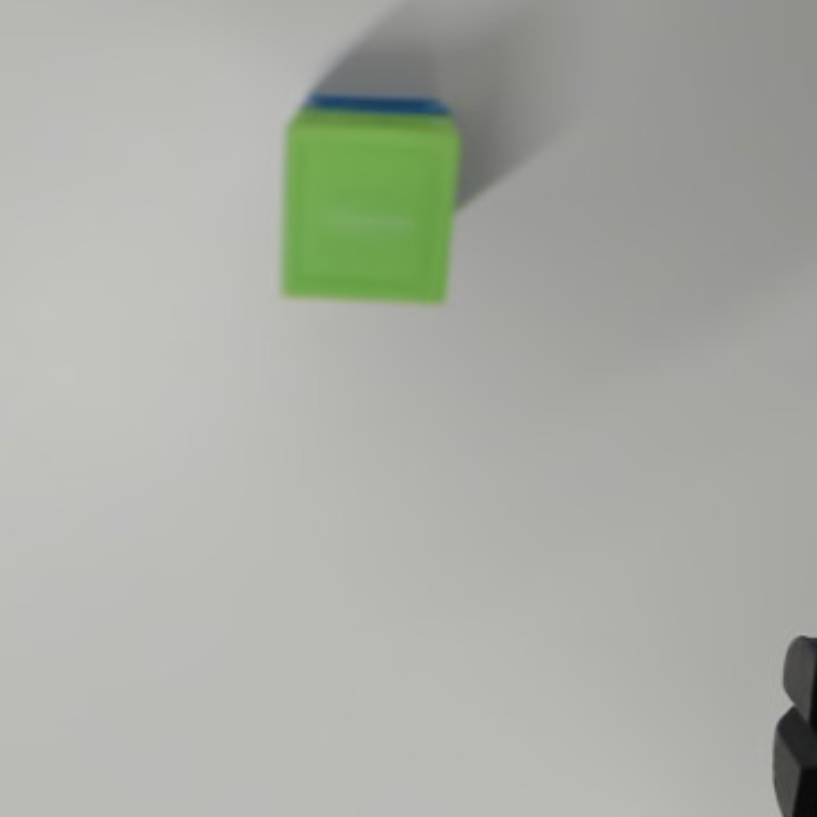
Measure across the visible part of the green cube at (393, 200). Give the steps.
Actual span ≈ 5.2 cm
Endpoints: (288, 197), (453, 203)
Span in the image = √((453 − 288)² + (203 − 197)²) = 165 px
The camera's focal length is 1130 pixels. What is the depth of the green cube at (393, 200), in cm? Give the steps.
Depth = focal length × actual span ÷ span in the image = 1130 × 5.2 ÷ 165 = 35.6 cm
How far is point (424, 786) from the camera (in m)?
0.548
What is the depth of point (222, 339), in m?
0.481
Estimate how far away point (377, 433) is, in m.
0.493
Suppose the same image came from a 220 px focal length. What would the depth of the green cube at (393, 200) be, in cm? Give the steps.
Depth = focal length × actual span ÷ span in the image = 220 × 5.2 ÷ 165 = 6.9 cm
